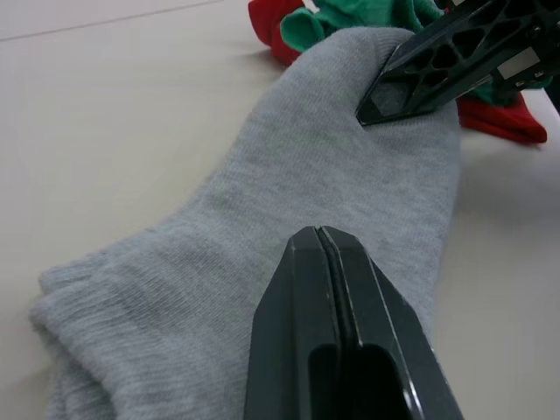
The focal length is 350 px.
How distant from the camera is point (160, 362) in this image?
0.209 feet

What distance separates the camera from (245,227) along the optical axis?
98mm

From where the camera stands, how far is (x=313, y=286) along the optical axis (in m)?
0.065

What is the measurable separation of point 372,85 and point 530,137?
17.8cm

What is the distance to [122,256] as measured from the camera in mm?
80

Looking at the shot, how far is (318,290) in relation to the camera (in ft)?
0.211

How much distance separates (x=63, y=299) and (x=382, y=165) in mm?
103

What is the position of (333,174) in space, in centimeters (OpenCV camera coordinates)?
(1.8, -1.2, 11.7)

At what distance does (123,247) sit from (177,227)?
0.046ft

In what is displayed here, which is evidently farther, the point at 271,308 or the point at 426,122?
the point at 426,122

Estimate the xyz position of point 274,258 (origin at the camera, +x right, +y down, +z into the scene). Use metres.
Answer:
(-0.002, 0.013, 0.093)

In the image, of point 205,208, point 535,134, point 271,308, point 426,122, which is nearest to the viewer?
point 271,308

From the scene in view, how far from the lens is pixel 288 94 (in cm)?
12.5

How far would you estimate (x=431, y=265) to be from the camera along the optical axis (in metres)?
0.103

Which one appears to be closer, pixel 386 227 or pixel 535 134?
pixel 386 227

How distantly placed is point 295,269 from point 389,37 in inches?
4.81

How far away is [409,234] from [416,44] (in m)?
0.081

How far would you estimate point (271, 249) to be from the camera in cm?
9.5

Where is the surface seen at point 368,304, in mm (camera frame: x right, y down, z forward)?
(16, 17, 61)

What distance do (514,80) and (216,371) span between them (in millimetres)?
175

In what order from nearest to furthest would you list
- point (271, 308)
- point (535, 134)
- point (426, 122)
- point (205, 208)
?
1. point (271, 308)
2. point (205, 208)
3. point (426, 122)
4. point (535, 134)

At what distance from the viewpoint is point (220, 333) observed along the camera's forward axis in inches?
2.86

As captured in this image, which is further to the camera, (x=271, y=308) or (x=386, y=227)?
(x=386, y=227)
